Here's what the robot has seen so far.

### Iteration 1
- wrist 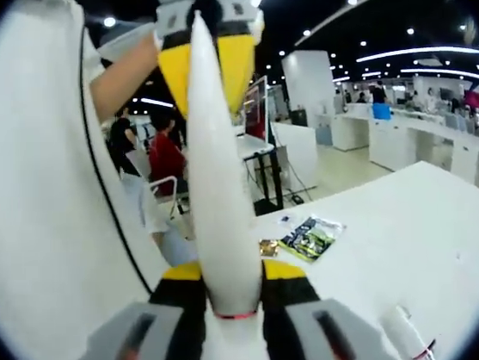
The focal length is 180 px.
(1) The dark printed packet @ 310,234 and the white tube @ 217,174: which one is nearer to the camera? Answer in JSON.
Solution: {"value": "white tube"}
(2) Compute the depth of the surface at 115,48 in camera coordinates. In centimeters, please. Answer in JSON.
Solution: {"value_cm": 151.9}
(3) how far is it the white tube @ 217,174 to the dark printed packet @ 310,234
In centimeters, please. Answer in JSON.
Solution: {"value_cm": 42.2}
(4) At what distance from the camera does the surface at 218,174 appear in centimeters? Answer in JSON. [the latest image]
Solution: {"value_cm": 7.1}
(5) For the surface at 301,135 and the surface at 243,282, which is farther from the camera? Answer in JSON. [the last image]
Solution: {"value": "surface at 301,135"}

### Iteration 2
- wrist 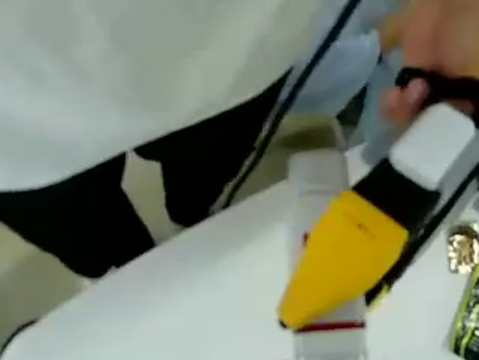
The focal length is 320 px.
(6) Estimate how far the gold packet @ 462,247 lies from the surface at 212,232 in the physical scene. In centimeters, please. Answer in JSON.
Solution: {"value_cm": 27.7}

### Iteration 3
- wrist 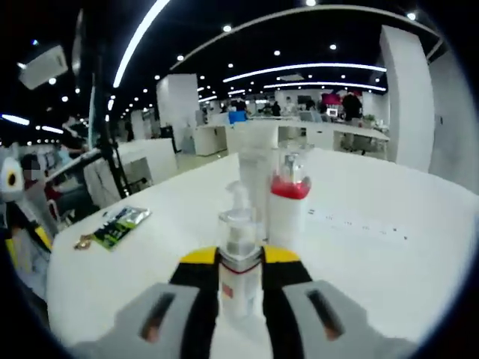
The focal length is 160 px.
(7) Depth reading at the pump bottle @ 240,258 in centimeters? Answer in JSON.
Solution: {"value_cm": 9.1}
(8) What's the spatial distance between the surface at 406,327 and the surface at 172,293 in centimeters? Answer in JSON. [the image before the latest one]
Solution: {"value_cm": 22.9}
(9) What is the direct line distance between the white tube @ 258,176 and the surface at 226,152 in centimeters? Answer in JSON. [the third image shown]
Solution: {"value_cm": 364.4}
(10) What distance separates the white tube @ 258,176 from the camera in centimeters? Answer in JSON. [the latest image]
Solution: {"value_cm": 16.4}
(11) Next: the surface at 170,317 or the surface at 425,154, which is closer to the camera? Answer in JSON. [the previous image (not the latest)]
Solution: {"value": "surface at 425,154"}
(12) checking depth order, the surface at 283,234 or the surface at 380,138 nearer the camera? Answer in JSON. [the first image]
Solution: {"value": "surface at 283,234"}
